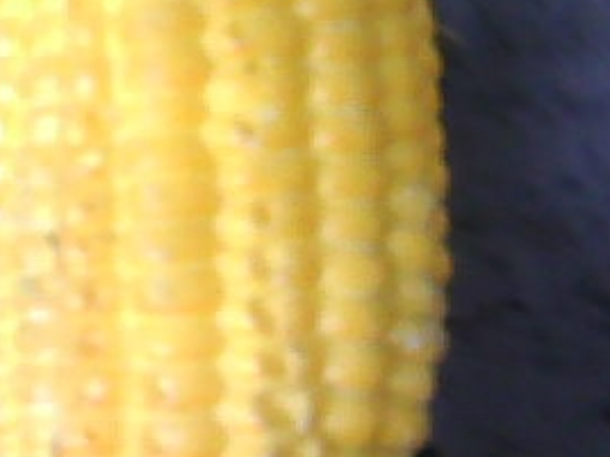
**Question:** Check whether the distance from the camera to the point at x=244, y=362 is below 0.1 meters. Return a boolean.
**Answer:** True

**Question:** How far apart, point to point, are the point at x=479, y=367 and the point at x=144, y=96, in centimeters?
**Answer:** It comes to 8.4 centimeters.

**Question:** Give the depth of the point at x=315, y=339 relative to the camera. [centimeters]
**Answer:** Estimated at 8.7 centimeters.

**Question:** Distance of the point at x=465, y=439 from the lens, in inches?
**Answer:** Maybe 6.1 inches.

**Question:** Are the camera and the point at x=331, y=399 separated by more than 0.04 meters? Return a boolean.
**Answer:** True

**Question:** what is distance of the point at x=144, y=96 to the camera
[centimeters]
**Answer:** Estimated at 8.6 centimeters.

